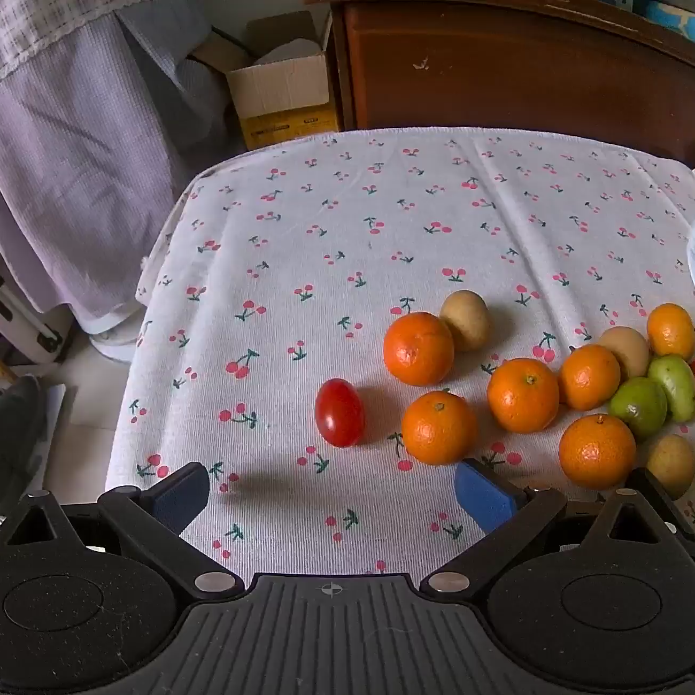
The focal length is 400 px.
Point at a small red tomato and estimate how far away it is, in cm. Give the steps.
Location: (339, 416)
Edge pixels: (335, 378), (343, 447)
Span in pixels = sqrt((343 - 335)^2 + (447 - 378)^2) = 69 px
Actual span: about 2.9 cm
Distance = focal length * actual span / span in pixels = 400 * 2.9 / 69 = 16.8 cm
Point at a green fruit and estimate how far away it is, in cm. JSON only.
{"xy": [640, 401], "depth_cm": 13.6}
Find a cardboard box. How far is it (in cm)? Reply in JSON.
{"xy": [283, 100], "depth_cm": 41.5}
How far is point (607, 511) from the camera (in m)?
0.074
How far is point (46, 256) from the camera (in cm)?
40.7
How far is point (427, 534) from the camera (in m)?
0.143
